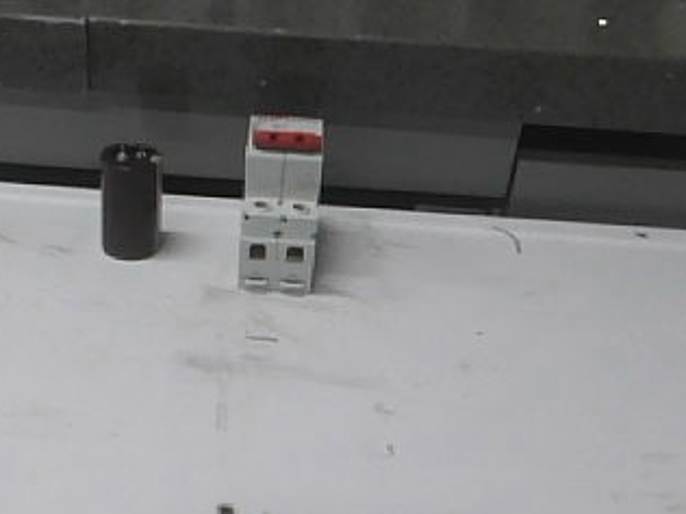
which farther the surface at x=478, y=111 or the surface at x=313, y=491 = surface at x=478, y=111
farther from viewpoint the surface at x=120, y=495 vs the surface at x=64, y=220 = surface at x=64, y=220
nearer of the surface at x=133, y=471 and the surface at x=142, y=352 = surface at x=133, y=471
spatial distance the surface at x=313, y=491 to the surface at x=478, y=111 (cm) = 24
